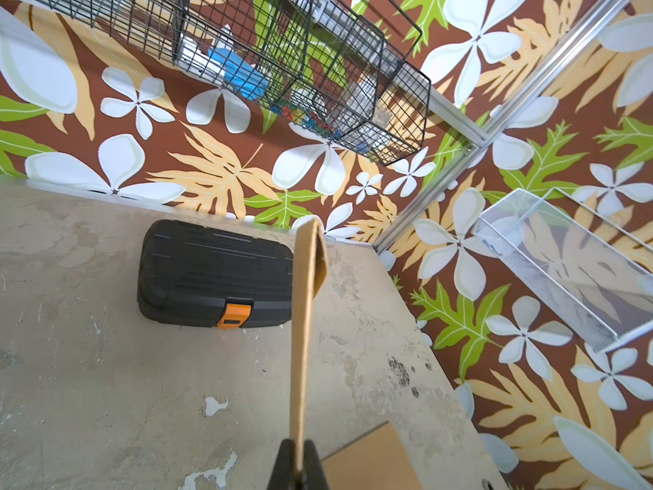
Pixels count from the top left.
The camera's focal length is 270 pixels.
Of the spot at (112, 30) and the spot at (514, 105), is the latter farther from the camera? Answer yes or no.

Yes.

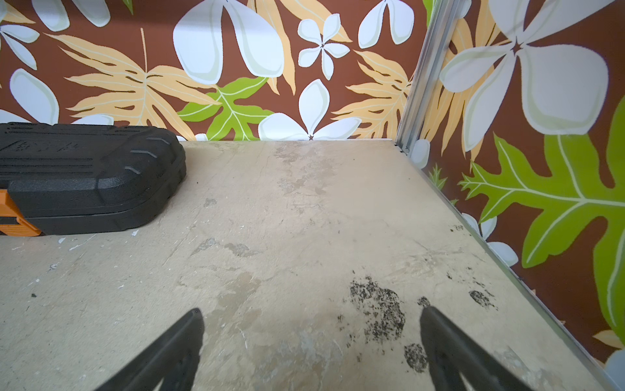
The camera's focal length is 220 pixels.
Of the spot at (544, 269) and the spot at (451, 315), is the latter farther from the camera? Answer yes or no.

No.

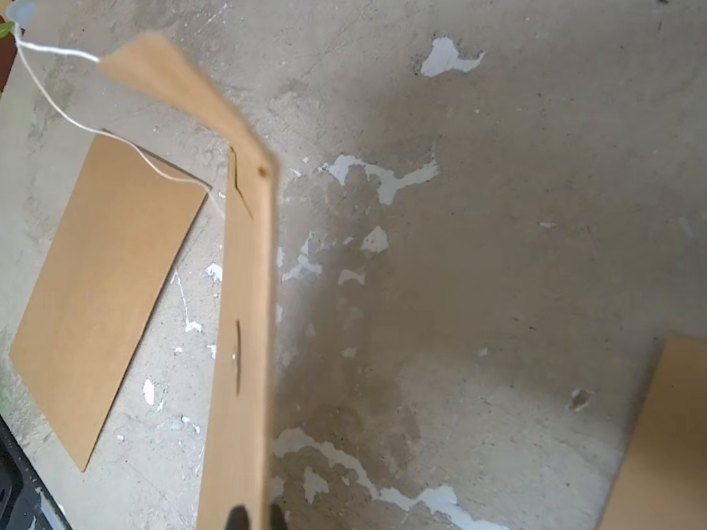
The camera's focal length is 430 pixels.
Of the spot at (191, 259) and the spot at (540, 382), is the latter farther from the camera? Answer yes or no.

No.

